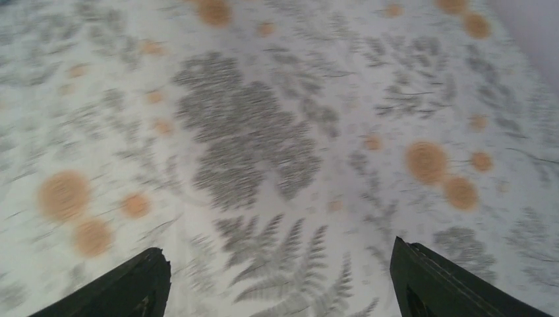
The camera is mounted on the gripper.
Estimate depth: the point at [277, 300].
~0.222 m
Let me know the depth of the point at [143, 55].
~0.249 m
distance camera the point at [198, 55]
~0.254 m
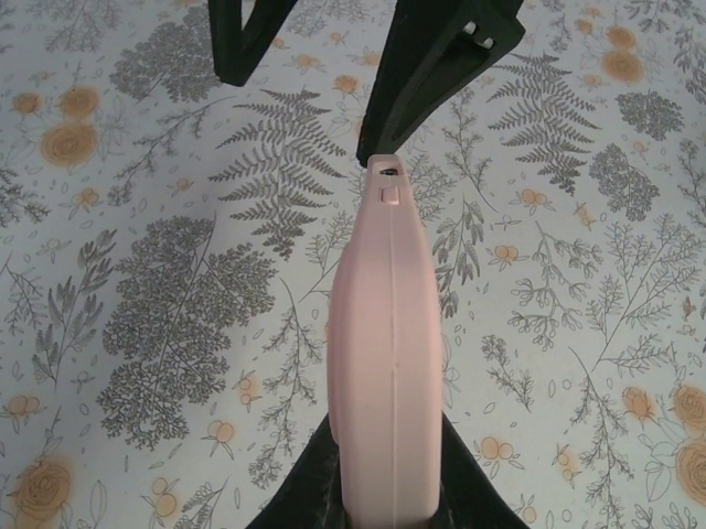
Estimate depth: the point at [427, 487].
~0.062 m
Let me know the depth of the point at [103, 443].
~0.282 m
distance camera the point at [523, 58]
~0.436 m
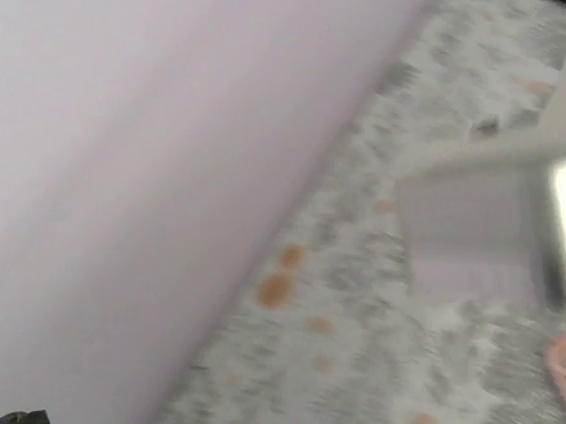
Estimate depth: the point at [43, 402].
~0.433 m
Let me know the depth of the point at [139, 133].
~0.450 m
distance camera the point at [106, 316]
~0.461 m
